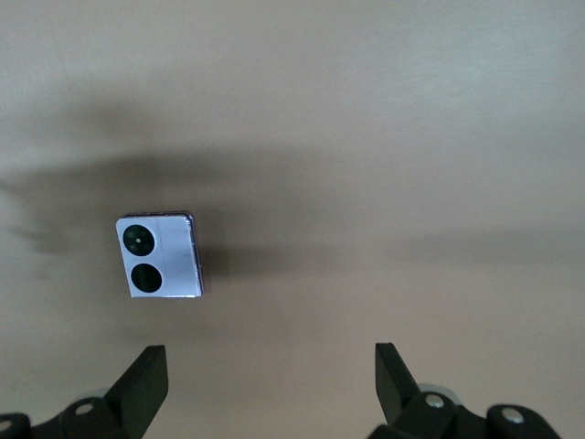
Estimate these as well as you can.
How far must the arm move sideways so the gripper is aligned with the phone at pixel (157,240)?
Left: 0.117 metres.
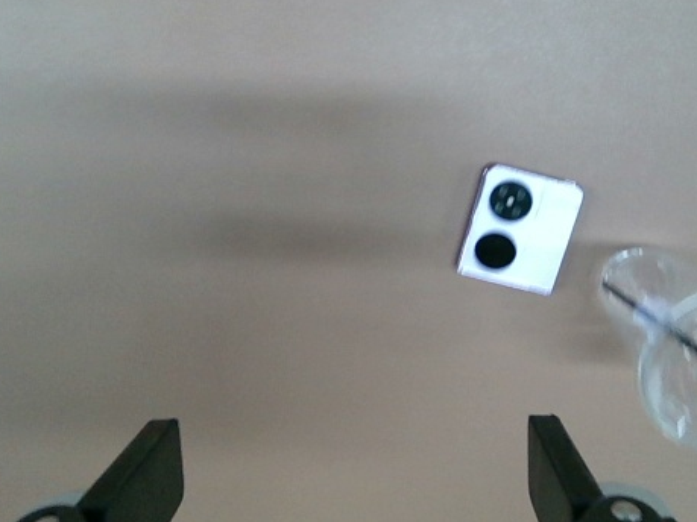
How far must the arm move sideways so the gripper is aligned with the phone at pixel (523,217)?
Right: 0.110 metres.
